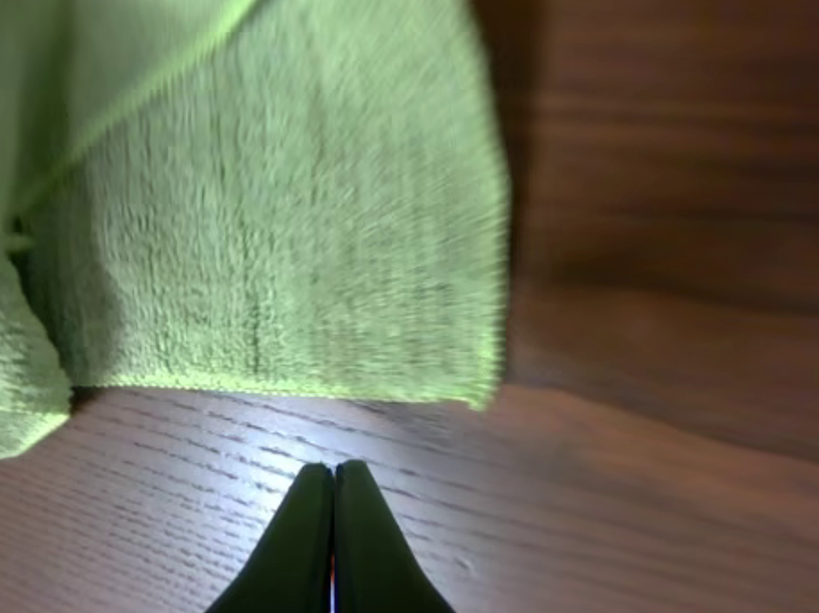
Along the gripper's pointing direction, how far is the fingertip plane from the lime-green cloth at pixel (x=213, y=134) in centimetres?
Answer:
8.5
Vertically, in the tool's frame, how far is it from the tool tip's line to the lime-green cloth at pixel (x=213, y=134) in centimetres?
Answer:
up: 4.6
need to line the fingers up with the lime-green cloth at pixel (x=213, y=134), which way, left or right?
Answer:
left
